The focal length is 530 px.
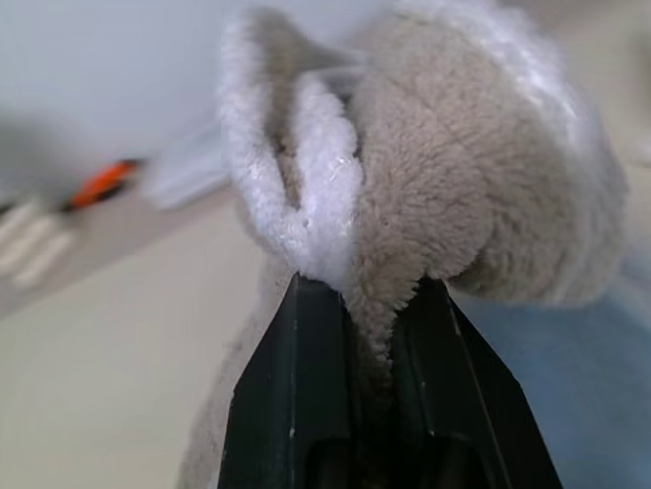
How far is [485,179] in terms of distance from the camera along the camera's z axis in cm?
7.5

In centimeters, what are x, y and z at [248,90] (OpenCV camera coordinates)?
(-1.3, -2.6, 8.8)

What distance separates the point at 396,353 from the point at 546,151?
0.036 m

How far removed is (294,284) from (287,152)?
0.076ft

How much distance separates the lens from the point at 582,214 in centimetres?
7.8

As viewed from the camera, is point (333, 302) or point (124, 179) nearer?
point (333, 302)

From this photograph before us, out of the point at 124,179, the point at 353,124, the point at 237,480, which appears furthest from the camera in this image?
the point at 124,179

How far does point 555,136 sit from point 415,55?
0.025 metres

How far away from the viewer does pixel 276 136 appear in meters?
0.086

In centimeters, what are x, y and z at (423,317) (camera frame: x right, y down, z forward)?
(1.2, 0.9, 6.8)

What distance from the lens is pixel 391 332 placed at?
0.069 m

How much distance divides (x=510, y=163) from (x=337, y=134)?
2.5 cm

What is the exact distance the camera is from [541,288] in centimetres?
8.1

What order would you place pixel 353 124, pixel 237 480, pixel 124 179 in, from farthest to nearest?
pixel 124 179 → pixel 353 124 → pixel 237 480

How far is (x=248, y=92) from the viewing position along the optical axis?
3.44 inches

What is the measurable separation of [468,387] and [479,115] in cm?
3.8

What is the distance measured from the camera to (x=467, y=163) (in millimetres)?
74

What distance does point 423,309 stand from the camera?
0.226ft

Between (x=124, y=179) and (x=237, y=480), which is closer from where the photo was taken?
(x=237, y=480)

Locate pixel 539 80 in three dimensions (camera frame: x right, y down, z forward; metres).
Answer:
(0.031, -0.024, 0.077)

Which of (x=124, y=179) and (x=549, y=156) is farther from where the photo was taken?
(x=124, y=179)

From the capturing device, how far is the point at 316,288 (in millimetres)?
71

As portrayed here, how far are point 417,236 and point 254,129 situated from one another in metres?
0.031
